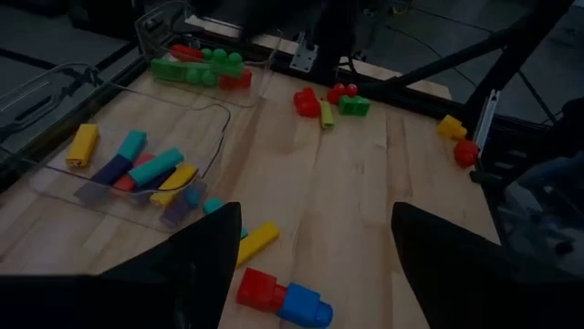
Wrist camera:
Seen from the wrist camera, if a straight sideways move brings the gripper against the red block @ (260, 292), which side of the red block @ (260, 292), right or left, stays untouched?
left
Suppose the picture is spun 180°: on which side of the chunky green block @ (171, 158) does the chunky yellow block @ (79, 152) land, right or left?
right
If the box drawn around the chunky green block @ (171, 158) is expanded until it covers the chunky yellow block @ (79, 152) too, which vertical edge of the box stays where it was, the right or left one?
right
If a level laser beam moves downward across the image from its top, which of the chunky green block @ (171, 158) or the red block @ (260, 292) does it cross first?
the chunky green block
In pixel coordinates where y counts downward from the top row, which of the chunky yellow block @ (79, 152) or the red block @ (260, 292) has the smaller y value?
the chunky yellow block
